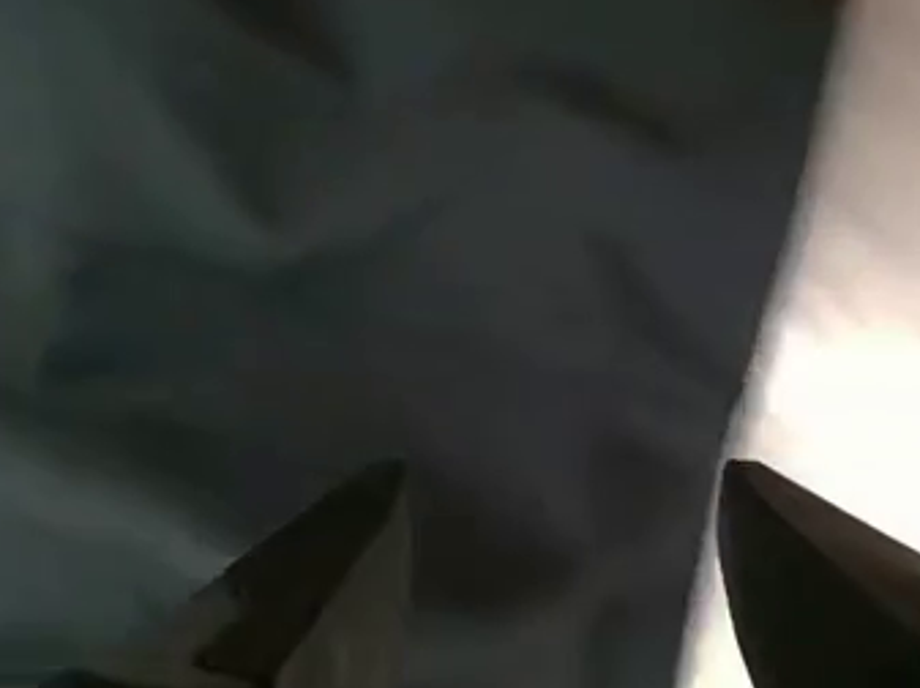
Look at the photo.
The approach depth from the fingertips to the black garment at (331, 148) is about 0.078m.
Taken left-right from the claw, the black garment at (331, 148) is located 0.040m left.
